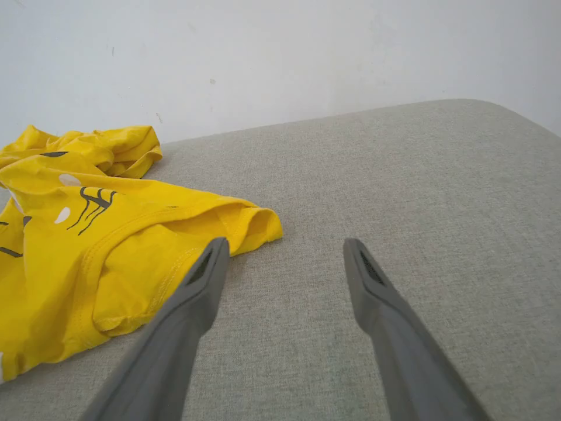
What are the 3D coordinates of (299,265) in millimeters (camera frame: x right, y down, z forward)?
(13, 38, 200)

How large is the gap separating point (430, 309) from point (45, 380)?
232mm

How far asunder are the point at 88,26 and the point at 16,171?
0.364m

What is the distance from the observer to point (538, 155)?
0.269 metres

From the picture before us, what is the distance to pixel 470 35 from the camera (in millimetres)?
474

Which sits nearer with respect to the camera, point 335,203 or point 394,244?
point 394,244

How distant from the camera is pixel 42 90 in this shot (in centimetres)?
52.8

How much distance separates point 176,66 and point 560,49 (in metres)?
0.693

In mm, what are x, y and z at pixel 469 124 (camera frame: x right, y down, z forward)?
(224, -102, 333)

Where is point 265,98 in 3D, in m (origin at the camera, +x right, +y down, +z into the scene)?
(-0.029, -0.211, 0.544)

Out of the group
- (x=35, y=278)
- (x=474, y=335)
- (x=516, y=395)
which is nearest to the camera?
(x=516, y=395)

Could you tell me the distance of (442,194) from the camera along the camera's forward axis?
0.237 m

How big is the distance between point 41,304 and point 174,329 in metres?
0.144

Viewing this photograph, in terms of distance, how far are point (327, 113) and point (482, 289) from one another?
462 millimetres

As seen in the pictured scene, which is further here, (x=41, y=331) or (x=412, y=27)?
(x=412, y=27)

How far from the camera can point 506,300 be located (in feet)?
0.532

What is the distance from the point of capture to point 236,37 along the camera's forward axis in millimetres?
478

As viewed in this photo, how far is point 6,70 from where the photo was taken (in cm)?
50.3

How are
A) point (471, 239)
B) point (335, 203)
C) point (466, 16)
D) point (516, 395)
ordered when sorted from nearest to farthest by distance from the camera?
point (516, 395) < point (471, 239) < point (335, 203) < point (466, 16)

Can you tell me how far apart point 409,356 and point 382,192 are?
0.650 feet

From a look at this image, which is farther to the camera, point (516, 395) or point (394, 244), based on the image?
point (394, 244)

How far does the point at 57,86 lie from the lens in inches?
20.63

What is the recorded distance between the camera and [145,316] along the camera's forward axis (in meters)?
0.168
